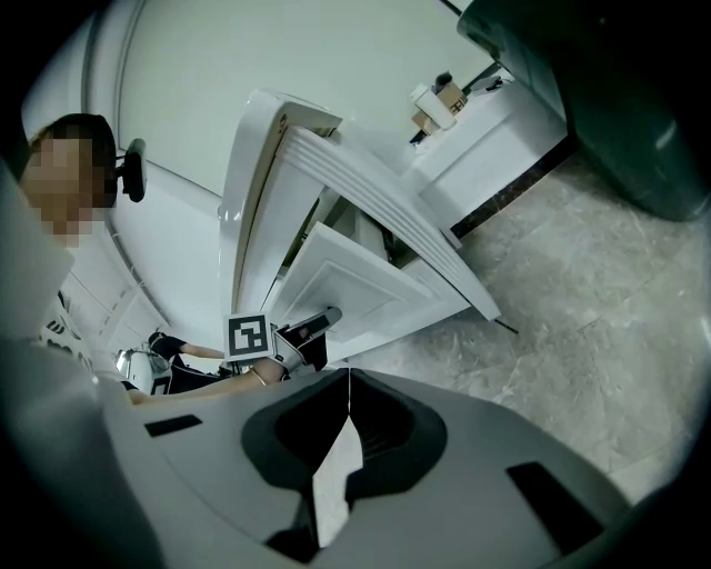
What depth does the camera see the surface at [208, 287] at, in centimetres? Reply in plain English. Depth: 132.7 centimetres.
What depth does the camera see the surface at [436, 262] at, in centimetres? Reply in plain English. Depth: 34.4 centimetres.
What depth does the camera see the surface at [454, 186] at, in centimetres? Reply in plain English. Depth: 57.6 centimetres.
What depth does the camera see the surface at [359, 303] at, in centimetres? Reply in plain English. Depth: 30.9 centimetres.
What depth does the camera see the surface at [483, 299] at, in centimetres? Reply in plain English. Depth: 43.1 centimetres.
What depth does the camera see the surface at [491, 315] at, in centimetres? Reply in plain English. Depth: 47.6 centimetres.
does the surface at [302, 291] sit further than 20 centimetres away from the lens Yep.
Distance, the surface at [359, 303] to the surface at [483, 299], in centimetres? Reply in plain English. Close to 39.7 centimetres.
